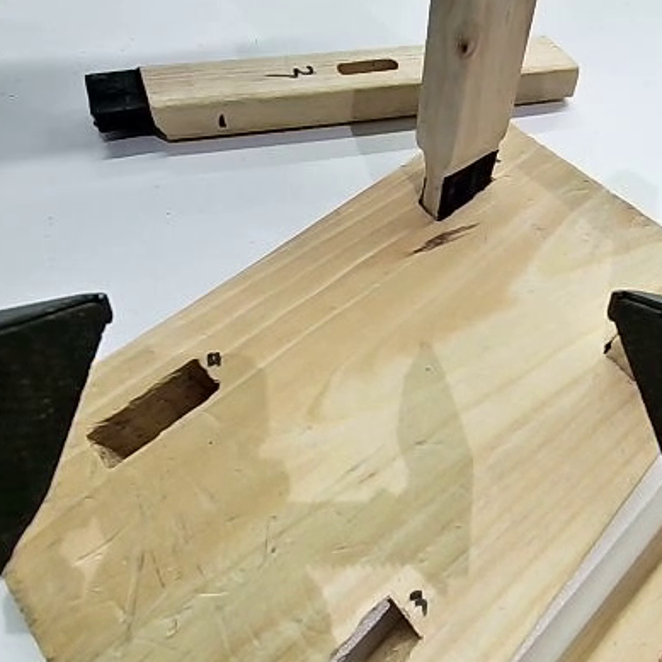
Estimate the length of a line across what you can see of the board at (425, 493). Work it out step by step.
True span ≈ 14.4 cm
Edge pixels: (173, 317), (561, 588)
Span in the image = √((561 − 173)² + (588 − 317)²) = 473 px
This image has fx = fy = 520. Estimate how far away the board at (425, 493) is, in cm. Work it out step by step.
Distance from the camera = focal length × true span / span in the image = 520 × 14.4 / 473 = 15.8 cm
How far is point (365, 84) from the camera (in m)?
0.263
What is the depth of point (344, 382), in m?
0.169
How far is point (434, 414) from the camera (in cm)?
16.3
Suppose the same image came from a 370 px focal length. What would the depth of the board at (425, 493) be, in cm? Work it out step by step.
Distance from the camera = focal length × true span / span in the image = 370 × 14.4 / 473 = 11.3 cm
